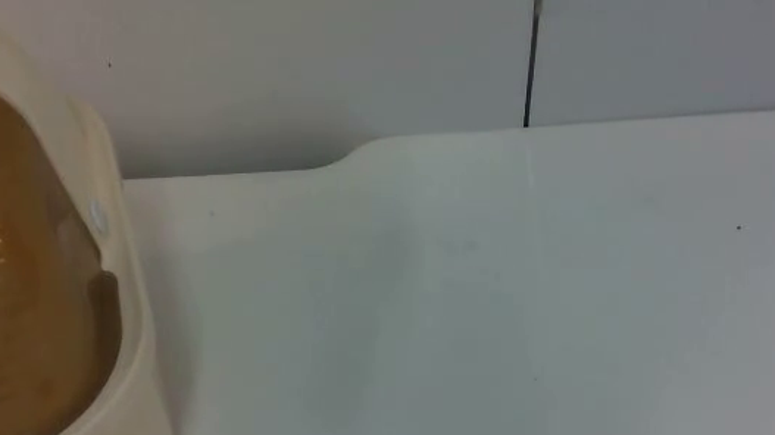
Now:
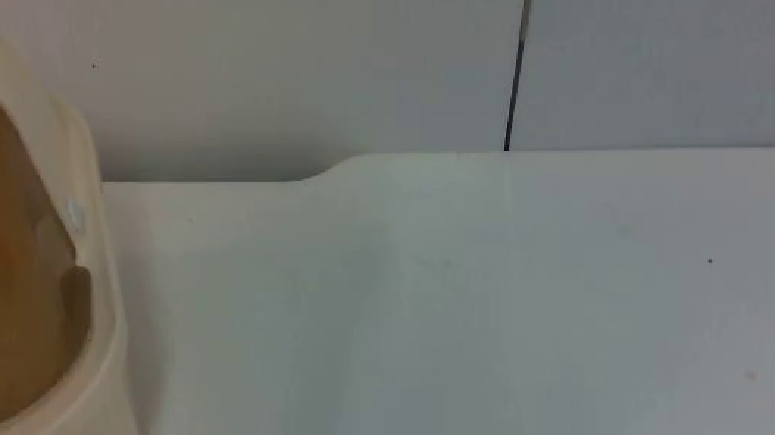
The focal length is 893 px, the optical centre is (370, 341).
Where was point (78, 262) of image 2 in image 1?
[104, 265]
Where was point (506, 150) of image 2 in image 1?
[526, 126]
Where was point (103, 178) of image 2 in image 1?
[123, 176]
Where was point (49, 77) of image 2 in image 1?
[64, 78]
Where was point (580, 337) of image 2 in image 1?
[609, 312]
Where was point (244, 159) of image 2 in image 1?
[262, 149]
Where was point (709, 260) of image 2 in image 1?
[739, 228]
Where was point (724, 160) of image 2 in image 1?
[749, 124]
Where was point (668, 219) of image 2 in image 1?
[694, 188]
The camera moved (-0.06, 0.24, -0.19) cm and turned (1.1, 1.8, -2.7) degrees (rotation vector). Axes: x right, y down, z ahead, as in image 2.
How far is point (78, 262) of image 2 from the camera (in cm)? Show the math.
Same point in image 1: (104, 265)
Lens distortion: small
With the camera's turn undone = (104, 265) rotated by (-1.1, -1.8, 2.7) degrees = (77, 268)
Disparity in y = 268 − 262 = 6 px, too small to triangulate
Depth ≈ 43.6 cm
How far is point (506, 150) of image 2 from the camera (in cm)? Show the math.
Same point in image 1: (526, 126)
Lens distortion: small
With the camera's turn undone = (526, 126) rotated by (-1.1, -1.8, 2.7) degrees = (506, 152)
Disparity in y = 152 − 150 = 2 px, too small to triangulate
Depth ≈ 68.7 cm
